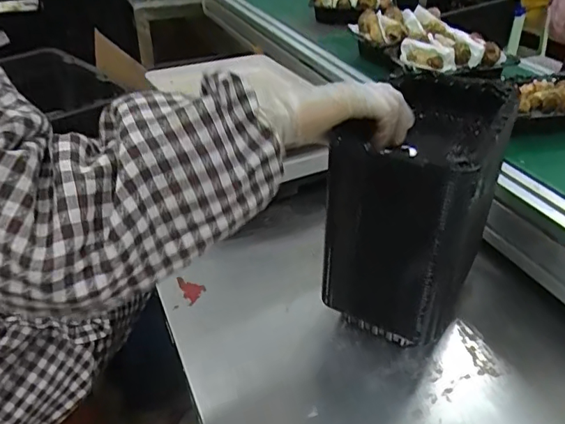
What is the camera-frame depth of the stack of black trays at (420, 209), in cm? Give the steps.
Edge pixels: (454, 75), (380, 335)
Actual size across the view: about 28.2 cm
Size in the image = sqrt((454 - 380)^2 + (335 - 75)^2) = 270 px
Focal length: about 510 px
Depth = focal length * actual size / size in the image = 510 * 28.2 / 270 = 53.3 cm
